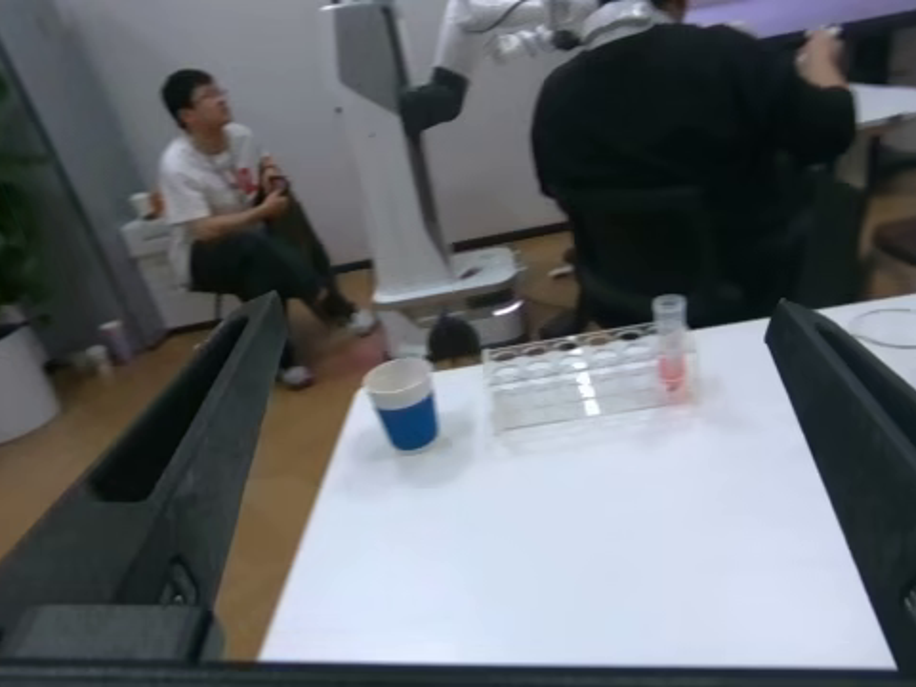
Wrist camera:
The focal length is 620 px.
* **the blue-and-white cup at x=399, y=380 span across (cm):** 6.3
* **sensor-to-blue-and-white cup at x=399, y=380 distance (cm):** 71.6
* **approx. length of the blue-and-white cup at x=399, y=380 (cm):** 10.3
